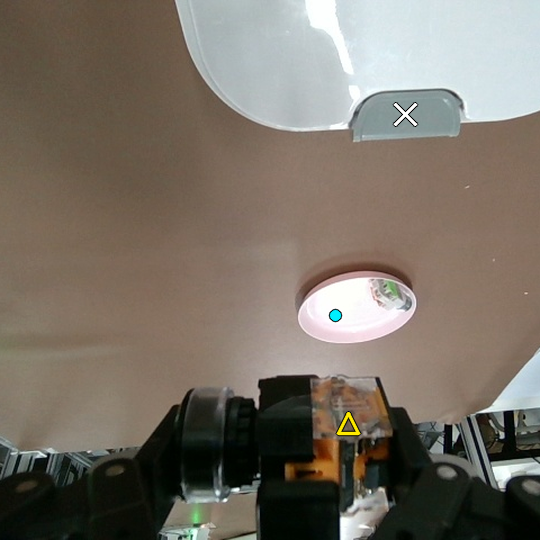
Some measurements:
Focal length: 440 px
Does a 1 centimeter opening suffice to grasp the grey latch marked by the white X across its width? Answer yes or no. No.
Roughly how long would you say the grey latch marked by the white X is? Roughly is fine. Approx. 7 centimeters.
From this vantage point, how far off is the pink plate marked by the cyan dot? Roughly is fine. Approx. 69 centimeters.
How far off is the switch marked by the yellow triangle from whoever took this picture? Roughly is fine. Approx. 13 centimeters.
